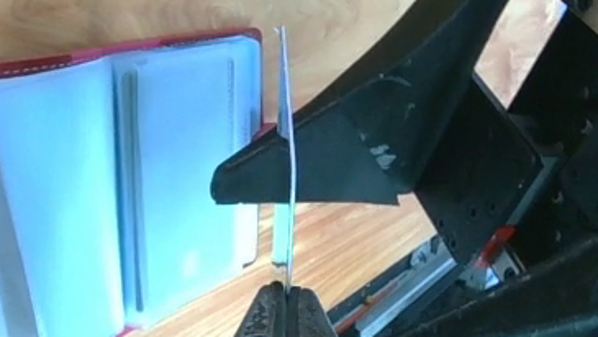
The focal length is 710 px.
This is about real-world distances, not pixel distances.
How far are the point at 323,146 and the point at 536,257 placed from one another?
73 mm

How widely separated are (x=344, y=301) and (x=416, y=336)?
268mm

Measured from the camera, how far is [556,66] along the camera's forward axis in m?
0.211

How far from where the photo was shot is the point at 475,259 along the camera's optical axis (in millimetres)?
229

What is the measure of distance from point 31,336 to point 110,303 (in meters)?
0.031

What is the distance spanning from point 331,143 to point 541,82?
66mm

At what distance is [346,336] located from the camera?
0.441m

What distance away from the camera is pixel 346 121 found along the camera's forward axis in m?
0.218

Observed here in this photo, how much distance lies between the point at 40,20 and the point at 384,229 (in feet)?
0.959

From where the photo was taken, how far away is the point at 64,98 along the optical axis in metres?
0.203

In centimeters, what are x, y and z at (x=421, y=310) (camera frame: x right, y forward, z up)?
(9.2, 52.8, -10.7)

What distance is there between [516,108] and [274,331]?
14.0 centimetres

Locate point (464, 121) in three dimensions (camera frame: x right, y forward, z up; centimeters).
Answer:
(5.3, 22.9, 1.5)

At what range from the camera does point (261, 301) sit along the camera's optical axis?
0.130 metres

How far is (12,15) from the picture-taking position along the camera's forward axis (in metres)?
0.196

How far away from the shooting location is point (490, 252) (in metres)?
0.224

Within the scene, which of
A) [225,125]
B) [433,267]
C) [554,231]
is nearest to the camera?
[554,231]

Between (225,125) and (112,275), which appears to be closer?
(112,275)

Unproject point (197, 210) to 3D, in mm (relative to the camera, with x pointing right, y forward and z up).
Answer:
(-38, 265, -16)

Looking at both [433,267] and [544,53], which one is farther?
[433,267]

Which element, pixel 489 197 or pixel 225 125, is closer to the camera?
pixel 489 197

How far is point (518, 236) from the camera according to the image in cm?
21.8

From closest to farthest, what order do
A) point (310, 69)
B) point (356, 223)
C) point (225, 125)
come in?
1. point (225, 125)
2. point (310, 69)
3. point (356, 223)
